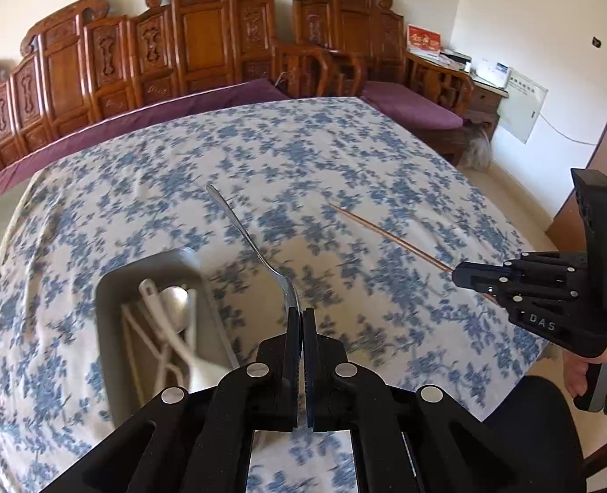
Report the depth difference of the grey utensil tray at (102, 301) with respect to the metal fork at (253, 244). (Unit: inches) -5 inches
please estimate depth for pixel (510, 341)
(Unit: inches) 10 inches
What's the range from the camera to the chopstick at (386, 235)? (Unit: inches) 15 inches
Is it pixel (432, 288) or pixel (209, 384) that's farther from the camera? pixel (432, 288)
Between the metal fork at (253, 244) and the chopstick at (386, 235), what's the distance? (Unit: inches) 7 inches
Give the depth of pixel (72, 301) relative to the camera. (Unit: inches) 10 inches
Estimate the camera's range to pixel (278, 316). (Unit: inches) 11 inches
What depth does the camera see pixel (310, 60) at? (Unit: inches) 32 inches
